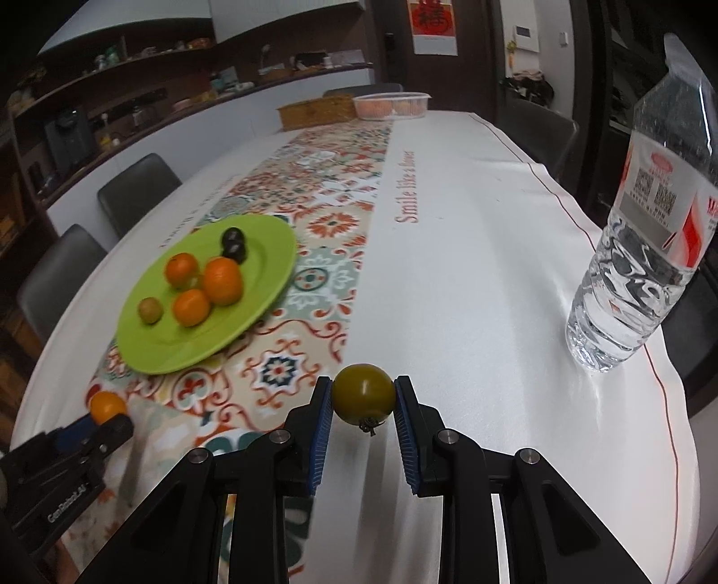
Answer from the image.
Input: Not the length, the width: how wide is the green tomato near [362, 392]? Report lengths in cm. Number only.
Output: 3
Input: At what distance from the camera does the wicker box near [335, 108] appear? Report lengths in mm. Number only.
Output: 733
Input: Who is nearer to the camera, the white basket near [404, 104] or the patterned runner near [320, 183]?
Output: patterned runner
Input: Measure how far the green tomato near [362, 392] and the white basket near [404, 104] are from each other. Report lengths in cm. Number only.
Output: 87
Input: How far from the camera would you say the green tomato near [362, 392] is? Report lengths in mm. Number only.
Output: 102
